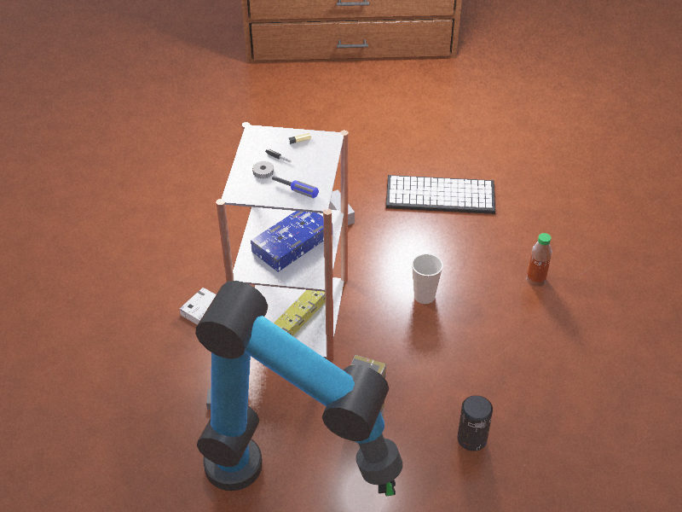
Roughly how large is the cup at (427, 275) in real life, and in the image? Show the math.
Physical size ≈ 12.4 cm
Edges: (427, 253), (427, 303)
Size in the image = 303 - 253 = 50 px
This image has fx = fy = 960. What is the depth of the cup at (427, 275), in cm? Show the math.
Depth = focal length · physical size / size in the image = 960 · 12.4 / 50 = 238.1 cm
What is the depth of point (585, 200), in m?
2.687
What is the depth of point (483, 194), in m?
2.678
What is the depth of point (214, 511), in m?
2.011
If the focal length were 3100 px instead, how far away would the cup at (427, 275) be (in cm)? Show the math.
Depth = focal length · physical size / size in the image = 3100 · 12.4 / 50 = 768.8 cm
